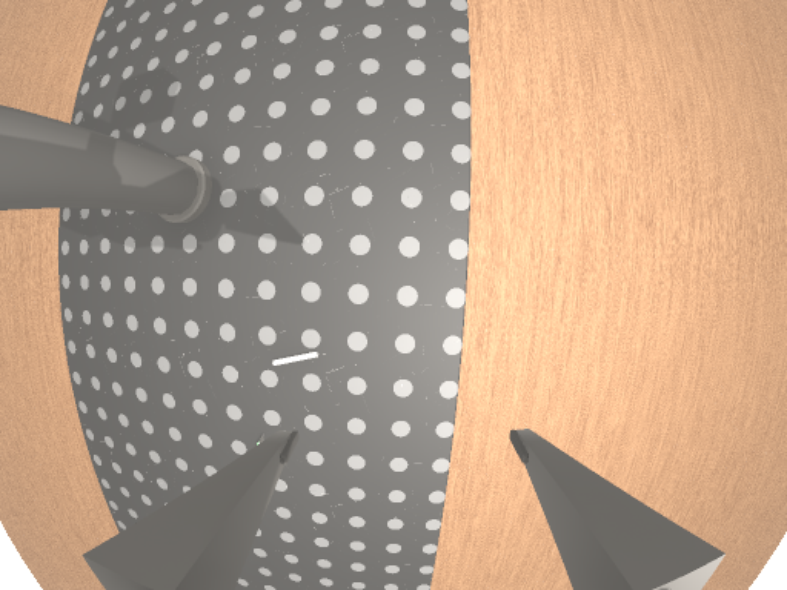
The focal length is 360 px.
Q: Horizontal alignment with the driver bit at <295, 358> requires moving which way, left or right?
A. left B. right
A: A
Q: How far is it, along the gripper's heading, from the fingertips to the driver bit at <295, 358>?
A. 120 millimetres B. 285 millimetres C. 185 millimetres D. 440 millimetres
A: B
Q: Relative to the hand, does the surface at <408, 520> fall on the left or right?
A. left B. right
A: B
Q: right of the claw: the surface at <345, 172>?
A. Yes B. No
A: B
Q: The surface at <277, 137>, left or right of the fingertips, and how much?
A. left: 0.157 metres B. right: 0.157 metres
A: A
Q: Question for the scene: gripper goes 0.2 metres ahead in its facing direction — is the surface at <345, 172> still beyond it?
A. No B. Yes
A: B
